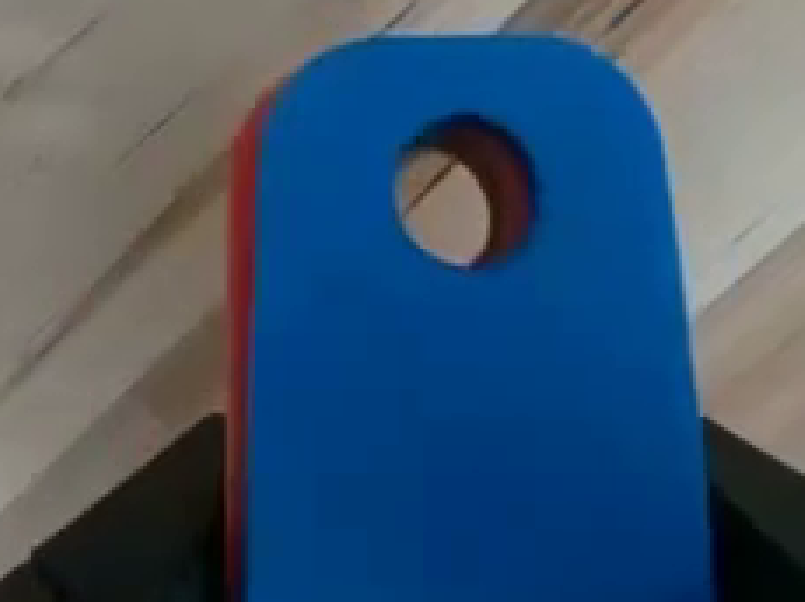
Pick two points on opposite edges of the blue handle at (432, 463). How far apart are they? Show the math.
Actual size ≈ 3.5 cm
Opposite edges: (229, 463), (705, 463)
Size in the image = 705 - 229 = 476 px
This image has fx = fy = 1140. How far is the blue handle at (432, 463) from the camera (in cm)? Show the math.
Depth = focal length · actual size / size in the image = 1140 · 3.5 / 476 = 8.4 cm
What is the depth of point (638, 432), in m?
0.083
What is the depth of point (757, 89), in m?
0.136
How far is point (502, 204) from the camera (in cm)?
9.2
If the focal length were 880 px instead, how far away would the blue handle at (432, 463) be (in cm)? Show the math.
Depth = focal length · actual size / size in the image = 880 · 3.5 / 476 = 6.5 cm
